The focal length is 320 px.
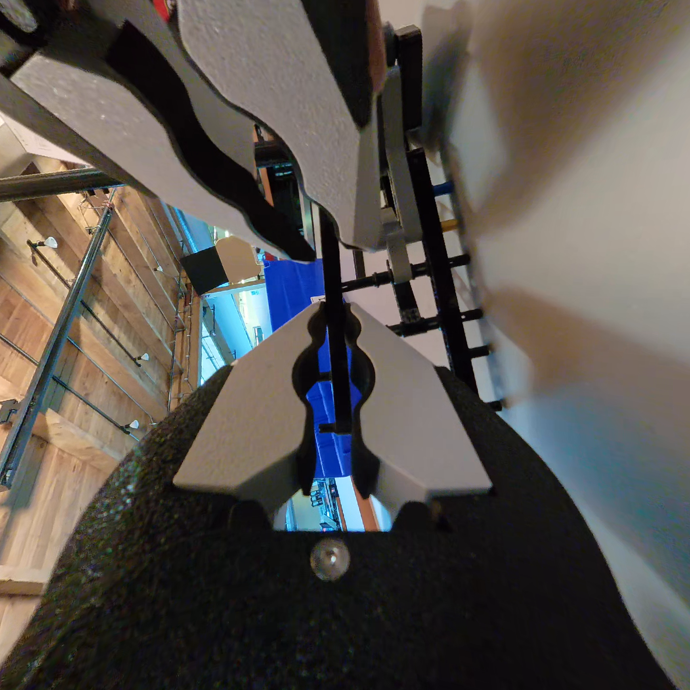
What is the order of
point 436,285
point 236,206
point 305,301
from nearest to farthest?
point 236,206, point 436,285, point 305,301

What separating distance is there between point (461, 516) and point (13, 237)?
489.7 cm

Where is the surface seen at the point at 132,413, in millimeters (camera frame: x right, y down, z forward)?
(-3298, 1057, 4809)

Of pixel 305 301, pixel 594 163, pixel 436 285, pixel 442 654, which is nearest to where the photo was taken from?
pixel 442 654

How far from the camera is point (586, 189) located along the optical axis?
83 millimetres

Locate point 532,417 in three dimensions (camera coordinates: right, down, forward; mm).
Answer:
(69, 27, 122)

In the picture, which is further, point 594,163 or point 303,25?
point 594,163

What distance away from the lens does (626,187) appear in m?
0.074

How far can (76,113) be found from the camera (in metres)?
0.075

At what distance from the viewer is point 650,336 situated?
0.076m

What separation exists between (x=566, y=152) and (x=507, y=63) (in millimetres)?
37

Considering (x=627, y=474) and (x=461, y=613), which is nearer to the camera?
(x=461, y=613)

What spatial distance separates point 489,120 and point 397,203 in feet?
0.133

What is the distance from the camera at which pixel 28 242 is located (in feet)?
11.219

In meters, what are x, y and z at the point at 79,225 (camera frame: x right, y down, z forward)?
(-3.555, -1.586, 4.076)

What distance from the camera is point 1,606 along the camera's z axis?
242.3 cm

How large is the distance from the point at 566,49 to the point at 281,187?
1.992 m

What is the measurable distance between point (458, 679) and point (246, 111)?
10.5 cm

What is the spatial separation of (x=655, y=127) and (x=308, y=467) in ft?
0.335

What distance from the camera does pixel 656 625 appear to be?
9.1 cm

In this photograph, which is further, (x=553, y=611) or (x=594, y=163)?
(x=594, y=163)

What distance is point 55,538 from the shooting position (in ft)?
9.944

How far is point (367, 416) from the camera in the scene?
81 millimetres
